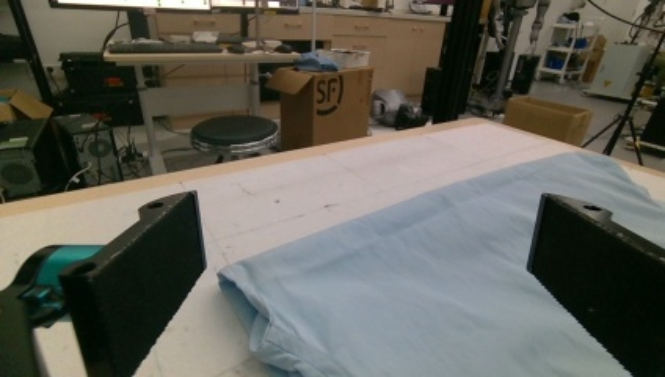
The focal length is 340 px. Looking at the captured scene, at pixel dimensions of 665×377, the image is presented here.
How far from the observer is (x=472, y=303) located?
24.8 cm

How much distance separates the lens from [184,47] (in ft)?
4.808

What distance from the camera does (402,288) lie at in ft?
0.849

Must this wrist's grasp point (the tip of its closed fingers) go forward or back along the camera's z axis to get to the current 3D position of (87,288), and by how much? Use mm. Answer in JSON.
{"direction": "back", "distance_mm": 58}

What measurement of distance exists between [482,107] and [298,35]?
191.1 cm

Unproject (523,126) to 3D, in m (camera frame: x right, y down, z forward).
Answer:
(1.229, -0.400, 2.189)

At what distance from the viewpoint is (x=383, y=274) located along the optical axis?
27.0cm

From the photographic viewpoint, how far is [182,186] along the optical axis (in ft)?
1.293

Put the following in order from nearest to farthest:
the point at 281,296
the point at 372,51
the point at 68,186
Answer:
the point at 281,296
the point at 68,186
the point at 372,51

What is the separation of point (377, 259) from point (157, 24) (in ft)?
8.028

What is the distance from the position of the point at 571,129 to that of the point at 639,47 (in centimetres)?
289.0

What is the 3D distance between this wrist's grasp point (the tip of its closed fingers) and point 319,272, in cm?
15.6

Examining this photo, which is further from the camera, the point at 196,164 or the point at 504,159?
the point at 196,164

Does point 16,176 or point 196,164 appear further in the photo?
point 196,164

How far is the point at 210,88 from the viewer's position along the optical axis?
1.905 metres

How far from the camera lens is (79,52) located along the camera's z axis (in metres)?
2.312

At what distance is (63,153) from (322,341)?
68.12 inches

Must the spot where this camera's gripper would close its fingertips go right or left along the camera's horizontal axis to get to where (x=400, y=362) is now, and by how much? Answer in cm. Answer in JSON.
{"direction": "right", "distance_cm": 3.1}

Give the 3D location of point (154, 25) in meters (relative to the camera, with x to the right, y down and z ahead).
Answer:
(-1.144, -1.040, 2.164)

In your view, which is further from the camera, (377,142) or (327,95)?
(327,95)

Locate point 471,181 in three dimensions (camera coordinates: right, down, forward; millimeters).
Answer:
(144, -7, 353)

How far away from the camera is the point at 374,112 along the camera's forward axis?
8.788ft

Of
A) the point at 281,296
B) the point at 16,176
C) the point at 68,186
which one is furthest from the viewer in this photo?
the point at 68,186

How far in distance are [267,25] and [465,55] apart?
1628 millimetres

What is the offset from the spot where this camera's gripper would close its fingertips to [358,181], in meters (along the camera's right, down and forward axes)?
(0.022, -0.016, 0.312)

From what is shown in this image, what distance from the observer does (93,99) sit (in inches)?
92.24

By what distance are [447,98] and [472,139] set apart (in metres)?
0.954
